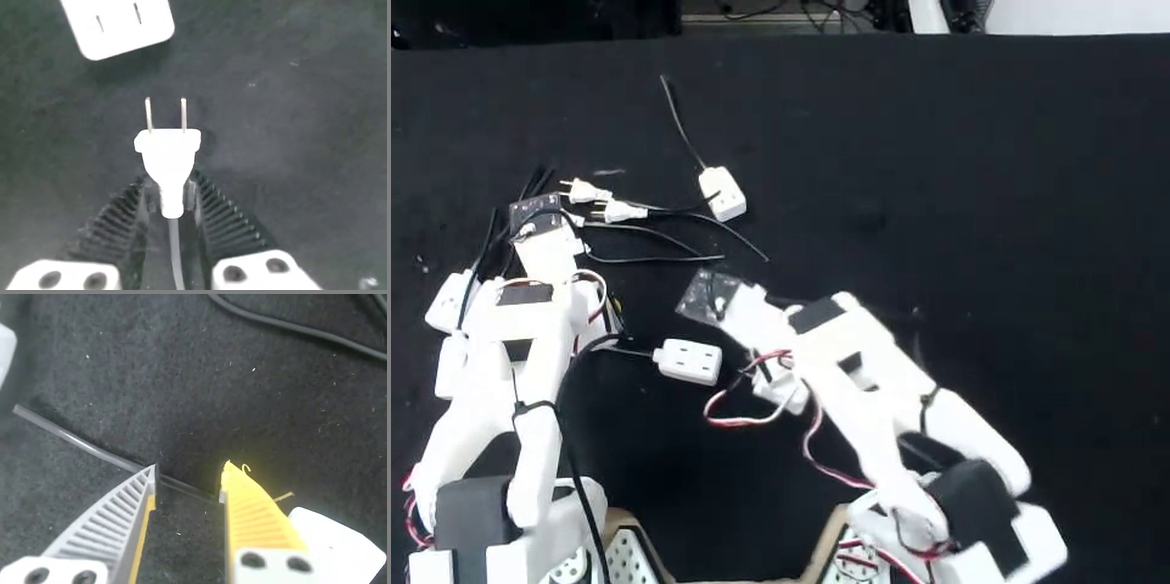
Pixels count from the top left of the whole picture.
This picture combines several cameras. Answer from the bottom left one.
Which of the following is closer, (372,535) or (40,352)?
(40,352)

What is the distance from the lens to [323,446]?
139 millimetres

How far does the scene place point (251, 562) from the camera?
7.4cm

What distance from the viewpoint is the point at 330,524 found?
135 millimetres

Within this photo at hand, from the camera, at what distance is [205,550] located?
5.84 inches

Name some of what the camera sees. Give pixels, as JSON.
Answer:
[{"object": "thin cable", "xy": [78, 445]}]

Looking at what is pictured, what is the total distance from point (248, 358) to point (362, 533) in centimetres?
11.6

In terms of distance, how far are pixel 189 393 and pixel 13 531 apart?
0.368 ft

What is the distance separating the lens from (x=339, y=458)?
0.142 m

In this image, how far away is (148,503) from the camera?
0.343 feet

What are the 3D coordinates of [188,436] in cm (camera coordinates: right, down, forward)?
(0.1, 0.1, 13.4)

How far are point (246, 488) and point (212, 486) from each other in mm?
42

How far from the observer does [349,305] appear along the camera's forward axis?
0.409ft

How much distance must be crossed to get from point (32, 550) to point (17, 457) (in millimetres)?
50

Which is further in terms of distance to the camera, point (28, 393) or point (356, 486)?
point (356, 486)

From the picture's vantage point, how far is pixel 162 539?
0.145 meters

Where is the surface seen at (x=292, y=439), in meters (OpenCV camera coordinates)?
(0.053, 0.003, 0.137)
